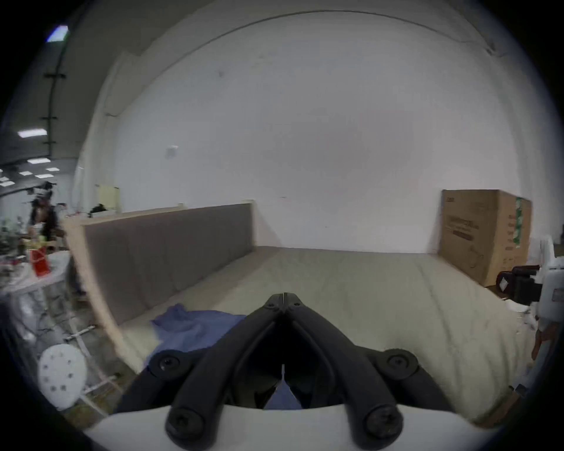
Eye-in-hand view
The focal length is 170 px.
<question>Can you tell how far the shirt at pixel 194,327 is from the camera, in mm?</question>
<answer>388 millimetres</answer>
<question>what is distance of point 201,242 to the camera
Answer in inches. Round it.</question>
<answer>31 inches</answer>
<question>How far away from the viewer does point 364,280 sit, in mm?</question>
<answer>706 millimetres</answer>
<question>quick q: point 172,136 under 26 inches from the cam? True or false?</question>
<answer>false</answer>
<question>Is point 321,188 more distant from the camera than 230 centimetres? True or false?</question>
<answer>false</answer>
